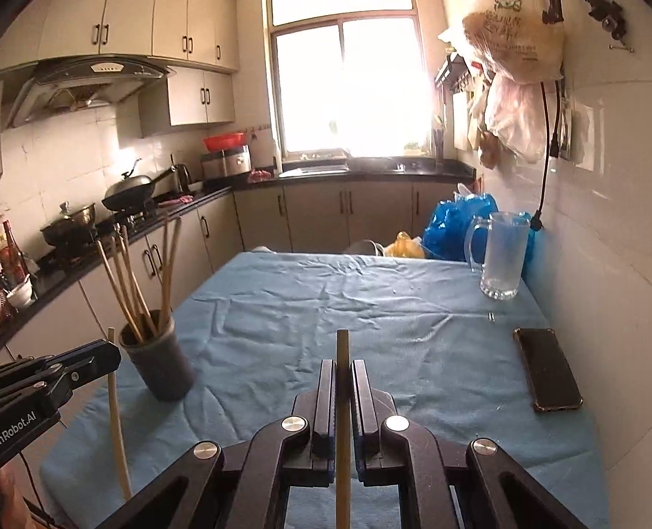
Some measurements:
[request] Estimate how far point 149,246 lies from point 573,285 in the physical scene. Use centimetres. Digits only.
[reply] 147.0
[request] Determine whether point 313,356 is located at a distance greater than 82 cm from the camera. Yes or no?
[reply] no
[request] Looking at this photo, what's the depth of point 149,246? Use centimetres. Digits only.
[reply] 108.7
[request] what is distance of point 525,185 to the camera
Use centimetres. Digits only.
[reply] 67.1
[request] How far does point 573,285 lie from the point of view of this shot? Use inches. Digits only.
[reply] 16.7
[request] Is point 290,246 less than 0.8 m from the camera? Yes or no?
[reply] no
